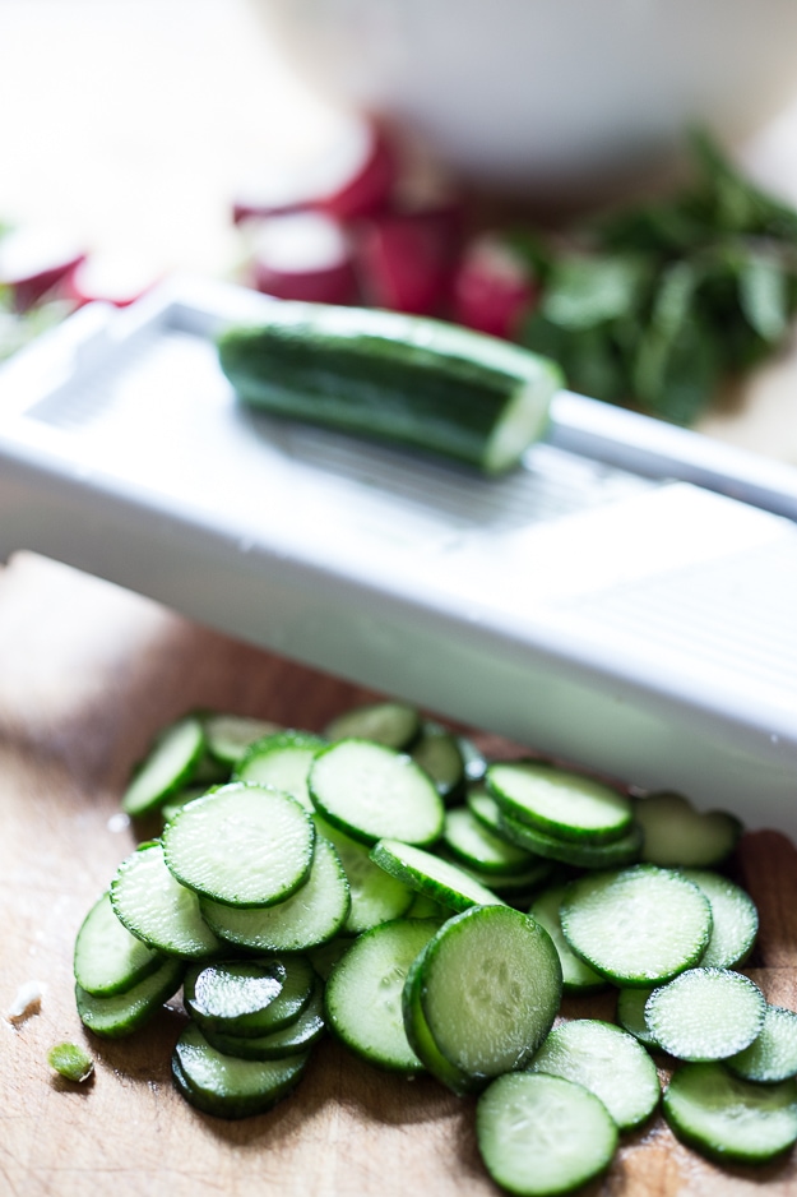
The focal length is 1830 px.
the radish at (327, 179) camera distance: 542 millimetres
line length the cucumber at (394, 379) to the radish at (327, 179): 136 millimetres
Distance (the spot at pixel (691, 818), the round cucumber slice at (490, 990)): 67 millimetres
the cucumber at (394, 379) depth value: 430 millimetres
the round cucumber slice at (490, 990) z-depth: 353 millimetres
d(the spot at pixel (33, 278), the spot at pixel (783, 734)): 260 millimetres
